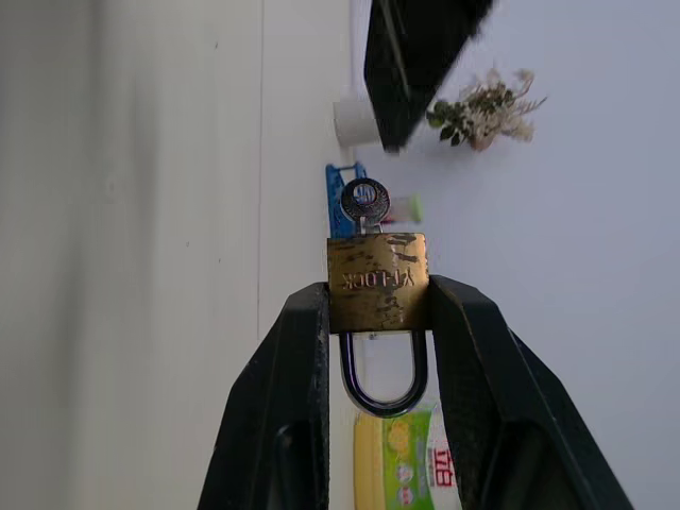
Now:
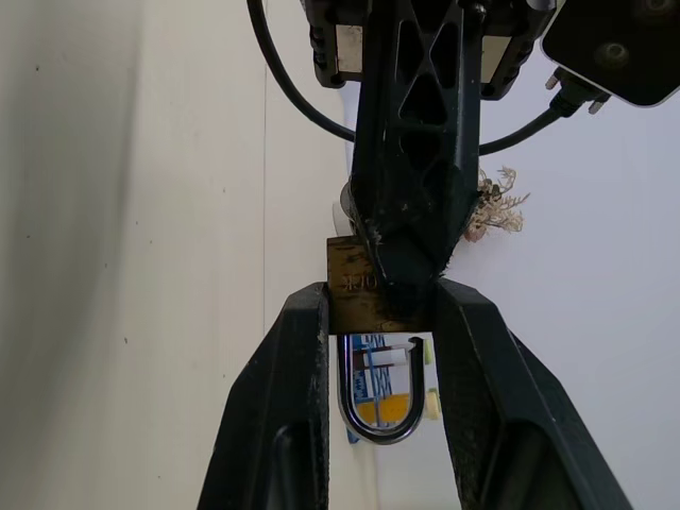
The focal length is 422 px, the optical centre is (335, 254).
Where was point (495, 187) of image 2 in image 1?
[508, 92]
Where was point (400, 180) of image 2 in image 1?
moved
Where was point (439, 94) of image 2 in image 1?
moved
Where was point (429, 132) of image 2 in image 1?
moved
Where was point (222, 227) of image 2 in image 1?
[217, 102]
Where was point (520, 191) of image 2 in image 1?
[536, 95]
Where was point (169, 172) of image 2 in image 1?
[153, 22]
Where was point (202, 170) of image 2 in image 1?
[192, 29]
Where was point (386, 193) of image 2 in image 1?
moved
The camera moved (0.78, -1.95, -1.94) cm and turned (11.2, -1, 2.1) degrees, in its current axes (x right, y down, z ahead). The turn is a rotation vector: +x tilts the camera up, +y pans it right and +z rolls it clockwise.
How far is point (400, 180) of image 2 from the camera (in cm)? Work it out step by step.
Same point in image 1: it moved, so can't triangulate
Depth: about 8.6 cm
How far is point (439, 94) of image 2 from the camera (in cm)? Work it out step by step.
Same point in image 1: it moved, so can't triangulate
Depth: about 8.6 cm
